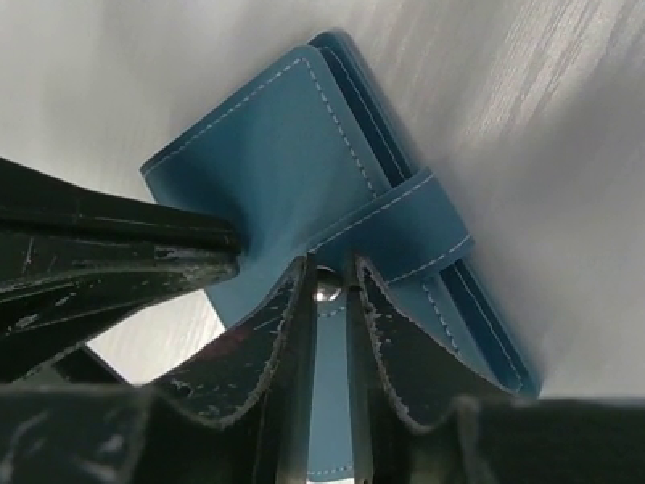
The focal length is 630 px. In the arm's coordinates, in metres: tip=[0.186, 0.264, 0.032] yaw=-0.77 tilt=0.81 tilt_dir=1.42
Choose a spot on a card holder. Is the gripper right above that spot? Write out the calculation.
Card holder: pixel (299, 161)
Spot straight below the gripper: (340, 264)
Gap right in the picture ≈ -0.013 m
Gap up in the picture ≈ 0.024 m
Picture right, in the arm's axes = (cos(yaw), sin(yaw)) = (cos(-0.77), sin(-0.77)) = (0.718, -0.696)
Picture up, in the arm's axes = (-sin(yaw), cos(yaw)) = (0.696, 0.718)
Move = gap right × picture right + gap up × picture up = -0.013 × (0.718, -0.696) + 0.024 × (0.696, 0.718) = (0.007, 0.026) m
New position = tip + move = (0.186, 0.264) + (0.007, 0.026) = (0.193, 0.290) m
Distance to move = √(0.007² + 0.026²) = 0.027 m
Lined up (within 0.02 m)? 0.027 ≥ 0.02, so no
